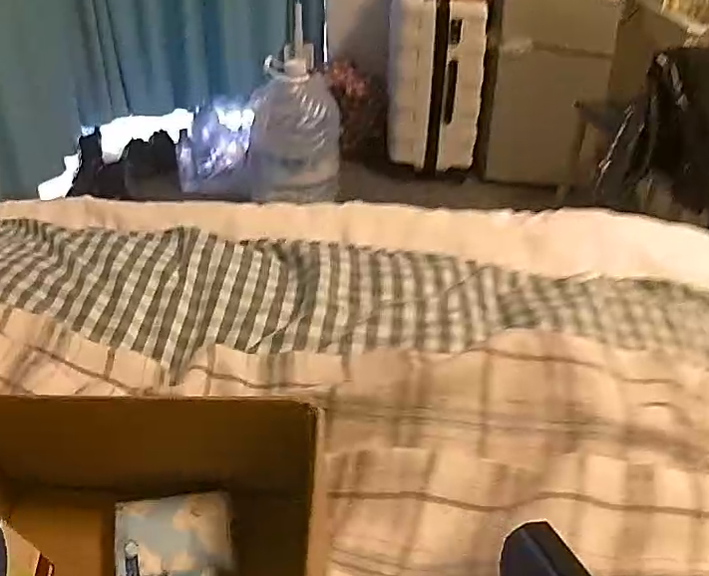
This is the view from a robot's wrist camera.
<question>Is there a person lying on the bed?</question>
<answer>No, nobody is lying on the bed.</answer>
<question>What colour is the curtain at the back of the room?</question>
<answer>Teal blue</answer>
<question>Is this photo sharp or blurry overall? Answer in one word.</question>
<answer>Blurry</answer>
<question>Please estimate how far the surface at (181, 180) lies from the blue tissue pack at (173, 530).</question>
<answer>The distance is about 1.79 m.</answer>
